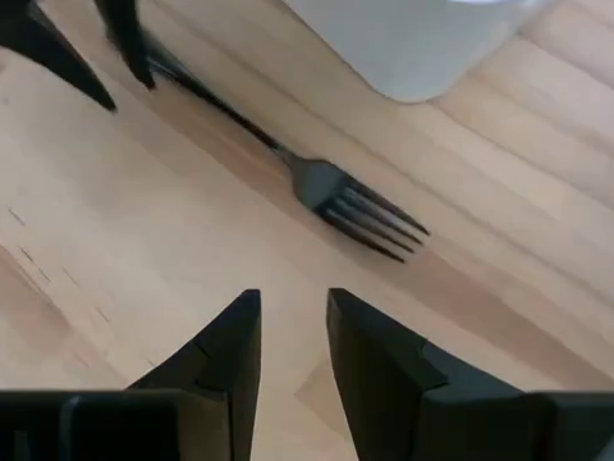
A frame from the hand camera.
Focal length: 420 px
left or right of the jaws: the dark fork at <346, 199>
right
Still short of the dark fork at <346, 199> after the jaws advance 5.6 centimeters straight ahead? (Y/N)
Y
